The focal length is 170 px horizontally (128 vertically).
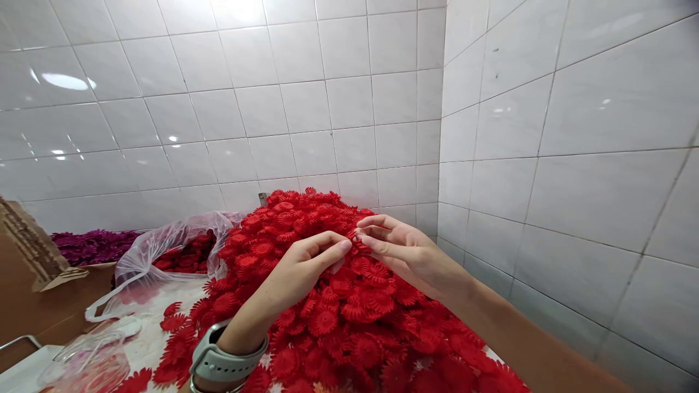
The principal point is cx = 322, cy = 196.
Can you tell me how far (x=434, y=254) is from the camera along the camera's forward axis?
15.6cm

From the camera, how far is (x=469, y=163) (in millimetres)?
529

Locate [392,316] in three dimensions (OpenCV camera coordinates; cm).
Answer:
(11.6, 26.4, 28.8)

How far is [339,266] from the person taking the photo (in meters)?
0.181

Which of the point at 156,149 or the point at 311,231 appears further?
the point at 156,149

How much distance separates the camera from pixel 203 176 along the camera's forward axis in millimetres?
650

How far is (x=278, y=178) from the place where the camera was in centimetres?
65.2

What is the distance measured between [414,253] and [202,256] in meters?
0.619

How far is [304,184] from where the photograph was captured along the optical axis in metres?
0.659

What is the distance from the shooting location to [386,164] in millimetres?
640

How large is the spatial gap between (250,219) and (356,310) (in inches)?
12.25

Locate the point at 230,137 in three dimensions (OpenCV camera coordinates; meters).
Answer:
(-0.320, -0.276, 0.601)

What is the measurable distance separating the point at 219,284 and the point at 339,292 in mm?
257

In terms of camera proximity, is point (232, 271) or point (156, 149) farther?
point (156, 149)

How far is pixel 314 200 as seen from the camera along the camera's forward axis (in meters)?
0.517

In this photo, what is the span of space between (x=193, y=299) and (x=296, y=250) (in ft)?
1.468

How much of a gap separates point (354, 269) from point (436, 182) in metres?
0.575

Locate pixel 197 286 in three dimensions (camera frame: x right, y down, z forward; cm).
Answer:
(-33.1, 31.3, 45.6)

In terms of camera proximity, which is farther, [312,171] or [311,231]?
[312,171]

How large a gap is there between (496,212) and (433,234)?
334 millimetres

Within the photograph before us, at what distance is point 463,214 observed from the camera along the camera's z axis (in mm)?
593
